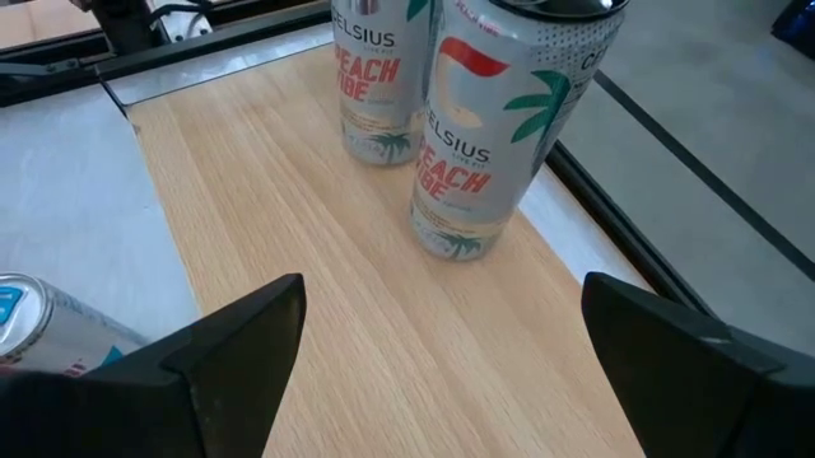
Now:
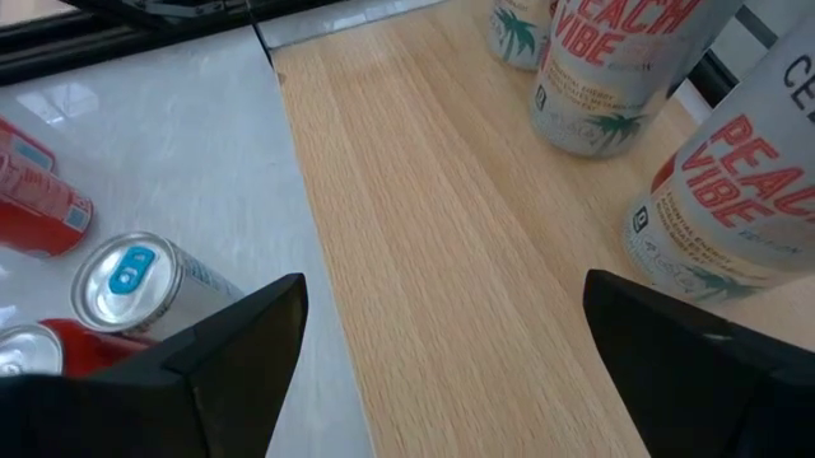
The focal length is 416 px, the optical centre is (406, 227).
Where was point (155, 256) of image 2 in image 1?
[23, 293]
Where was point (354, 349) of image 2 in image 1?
hidden
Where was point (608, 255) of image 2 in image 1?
[401, 235]
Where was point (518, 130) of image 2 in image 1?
[335, 154]
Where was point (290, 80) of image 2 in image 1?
[145, 130]
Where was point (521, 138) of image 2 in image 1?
[337, 159]
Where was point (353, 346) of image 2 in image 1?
hidden
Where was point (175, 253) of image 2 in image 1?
[44, 289]
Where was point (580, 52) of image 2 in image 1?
[349, 94]
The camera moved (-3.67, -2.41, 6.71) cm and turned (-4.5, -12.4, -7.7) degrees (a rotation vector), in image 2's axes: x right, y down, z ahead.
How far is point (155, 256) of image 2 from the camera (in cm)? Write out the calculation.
In image 1: (23, 293)
Lens distortion: small
Corrected for the turn = (23, 293) rotated by (4.5, 12.4, 7.7) degrees = (162, 214)
Shift in y = 214 - 256 = -42 px
Pixels from centre = 214 - 227 = -13 px
Depth = (focal length * move down - pixels from centre * move ahead) / shift = (416 * (-2.41) - (-13) * 6.71) / (-42) = (-1002.56 - (-87.23)) / (-42) = -915.33 / (-42) = 21.8 cm
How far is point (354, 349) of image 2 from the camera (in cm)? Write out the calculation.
In image 1: hidden, so can't triangulate
Estimated depth ≈ 17.2 cm
